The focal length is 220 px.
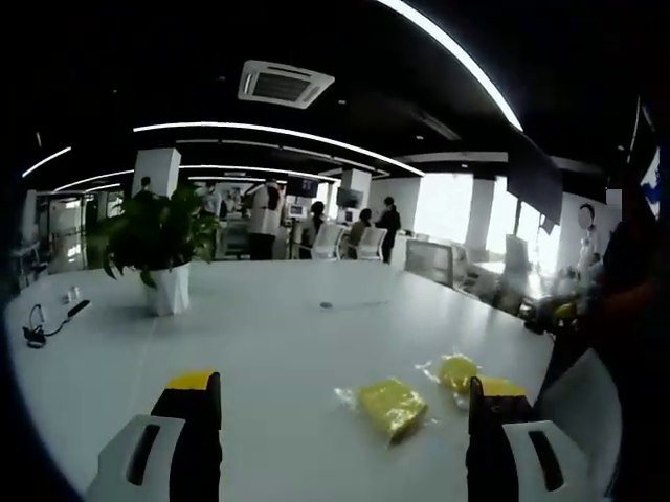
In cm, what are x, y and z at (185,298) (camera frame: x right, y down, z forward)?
(-43.9, 7.7, 48.9)

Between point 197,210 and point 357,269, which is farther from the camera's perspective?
point 357,269

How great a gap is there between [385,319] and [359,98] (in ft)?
10.939

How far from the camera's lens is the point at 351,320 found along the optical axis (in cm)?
58.7

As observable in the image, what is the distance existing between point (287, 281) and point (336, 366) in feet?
1.595

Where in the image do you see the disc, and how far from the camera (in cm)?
(458,371), 34.3 cm

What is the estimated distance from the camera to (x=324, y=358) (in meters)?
0.415

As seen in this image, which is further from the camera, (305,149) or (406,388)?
(305,149)

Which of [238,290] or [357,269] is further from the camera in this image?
[357,269]

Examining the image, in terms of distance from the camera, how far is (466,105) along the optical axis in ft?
6.933

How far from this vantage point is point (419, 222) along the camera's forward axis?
18.011 feet

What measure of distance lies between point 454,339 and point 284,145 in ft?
17.751

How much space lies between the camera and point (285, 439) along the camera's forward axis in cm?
21.9

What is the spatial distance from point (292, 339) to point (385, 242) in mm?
3353

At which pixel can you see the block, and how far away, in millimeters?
(392,405), 262 millimeters

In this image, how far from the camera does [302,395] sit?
1.007 feet

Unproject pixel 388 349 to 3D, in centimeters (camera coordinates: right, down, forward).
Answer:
(9.7, 17.8, 47.0)

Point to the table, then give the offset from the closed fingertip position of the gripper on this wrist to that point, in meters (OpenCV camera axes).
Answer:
[272, 335], offset (-0.161, 0.095, 0.339)

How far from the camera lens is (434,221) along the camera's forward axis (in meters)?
5.098

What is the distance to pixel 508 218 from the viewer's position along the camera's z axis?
3.535 metres
